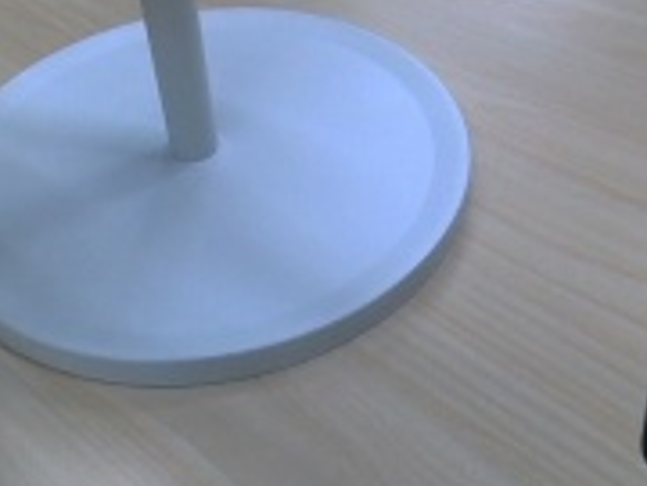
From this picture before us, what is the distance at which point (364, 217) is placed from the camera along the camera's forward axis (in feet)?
0.90

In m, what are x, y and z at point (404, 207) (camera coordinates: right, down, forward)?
(0.027, -0.012, 0.277)

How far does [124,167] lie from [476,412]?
16.0 centimetres

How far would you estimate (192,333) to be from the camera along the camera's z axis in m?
0.24

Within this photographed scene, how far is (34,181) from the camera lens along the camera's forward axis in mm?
295

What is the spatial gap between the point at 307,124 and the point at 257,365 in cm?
11.4

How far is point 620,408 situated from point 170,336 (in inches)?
5.24

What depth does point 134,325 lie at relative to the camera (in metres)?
0.24

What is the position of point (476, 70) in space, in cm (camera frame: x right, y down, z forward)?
(6.6, -7.5, 35.5)

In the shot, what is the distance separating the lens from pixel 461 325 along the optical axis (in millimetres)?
254

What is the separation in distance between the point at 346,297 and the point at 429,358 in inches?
1.24

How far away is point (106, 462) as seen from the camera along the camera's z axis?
22.0cm

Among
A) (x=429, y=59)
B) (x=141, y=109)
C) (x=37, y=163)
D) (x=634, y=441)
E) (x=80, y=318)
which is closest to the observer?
(x=634, y=441)

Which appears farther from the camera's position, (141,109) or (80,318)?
(141,109)

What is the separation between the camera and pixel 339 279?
0.25m

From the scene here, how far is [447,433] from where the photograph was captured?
22.6cm

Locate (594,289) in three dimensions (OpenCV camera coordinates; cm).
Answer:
(8.7, 1.5, 26.4)

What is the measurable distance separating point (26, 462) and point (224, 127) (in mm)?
152

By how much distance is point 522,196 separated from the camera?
29.6 cm

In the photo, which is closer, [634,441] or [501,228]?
[634,441]

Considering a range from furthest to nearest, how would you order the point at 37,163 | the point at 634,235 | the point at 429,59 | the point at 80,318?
the point at 429,59 → the point at 37,163 → the point at 634,235 → the point at 80,318

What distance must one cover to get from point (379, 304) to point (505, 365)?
1.65 inches

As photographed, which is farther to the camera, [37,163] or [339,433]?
[37,163]
